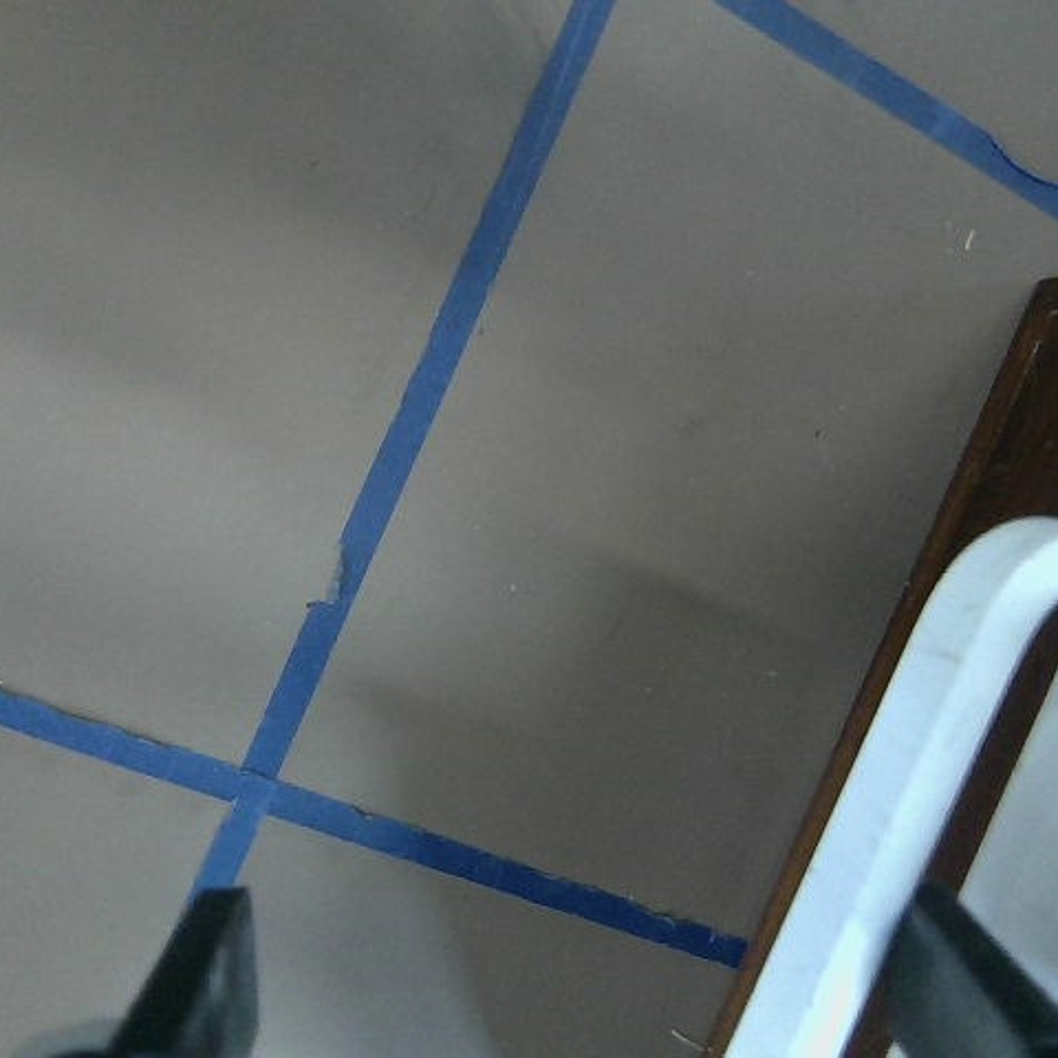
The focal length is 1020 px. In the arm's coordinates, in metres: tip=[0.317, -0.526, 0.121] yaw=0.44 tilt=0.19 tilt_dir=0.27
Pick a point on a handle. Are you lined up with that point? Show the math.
Handle: at (964, 730)
Going straight down, the gripper lands at: (444, 688)
Gap right in the picture ≈ 0.055 m
Gap up in the picture ≈ 0.030 m, ignoring height (the point only appears below the landing spot because of the viewpoint)
Picture right, in the arm's axes = (cos(yaw), sin(yaw)) = (cos(0.44), sin(0.44)) = (0.905, 0.426)
Picture up, in the arm's axes = (-sin(yaw), cos(yaw)) = (-0.426, 0.905)
Move = gap right * picture right + gap up * picture up = 0.055 * (0.905, 0.426) + 0.030 * (-0.426, 0.905) = (0.037, 0.051) m
Target = tip + move = (0.317, -0.526) + (0.037, 0.051) = (0.354, -0.475) m
Length of the move = sqrt(0.037^2 + 0.051^2) = 0.063 m
Lined up (within 0.02 m)? 0.063 >= 0.02, so no
